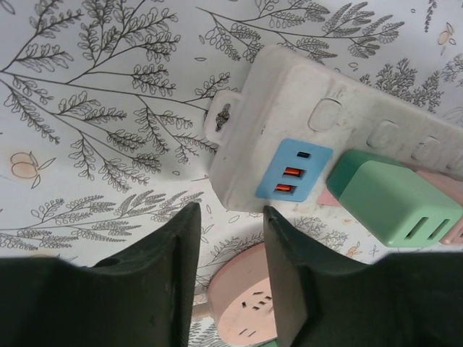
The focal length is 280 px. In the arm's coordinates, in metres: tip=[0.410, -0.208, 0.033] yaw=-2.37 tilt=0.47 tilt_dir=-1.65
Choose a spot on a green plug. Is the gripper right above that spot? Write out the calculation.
Green plug: pixel (394, 202)
Spot straight below the gripper: (216, 185)
Gap right in the image ≈ 0.051 m
Gap up in the image ≈ 0.026 m (measured parallel to the ground, though from here the point appears below the landing spot)
Image right, in the arm's axes = (cos(yaw), sin(yaw)) = (cos(-2.37), sin(-2.37)) = (-0.717, -0.697)
Image up, in the arm's axes = (-sin(yaw), cos(yaw)) = (0.697, -0.717)
Move = gap right × image right + gap up × image up = 0.051 × (-0.717, -0.697) + 0.026 × (0.697, -0.717) = (-0.018, -0.054) m
New position = tip + move = (0.410, -0.208) + (-0.018, -0.054) = (0.392, -0.262) m
Distance to move = √((-0.018)² + (-0.054)²) = 0.057 m
Lined up (within 0.02 m)? 0.057 ≥ 0.02, so no
